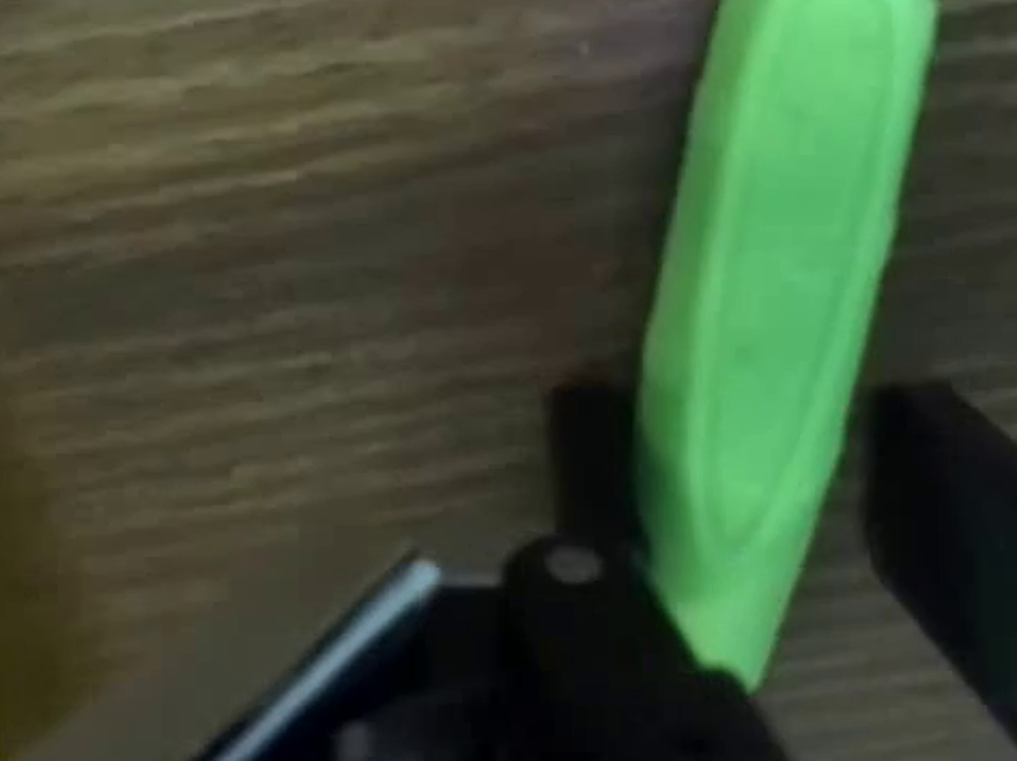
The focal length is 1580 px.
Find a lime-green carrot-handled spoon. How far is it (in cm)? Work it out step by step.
Location: (824, 16)
Edges: (677, 209), (887, 253)
Apparent span = sqrt((887 - 677)**2 + (253 - 209)**2) = 215 px
Physical span ~ 2.1 cm
Distance from the camera = focal length * physical span / apparent span = 1580 * 2.1 / 215 = 15.4 cm
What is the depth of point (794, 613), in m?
0.176
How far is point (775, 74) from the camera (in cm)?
15.0
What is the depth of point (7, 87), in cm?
16.7
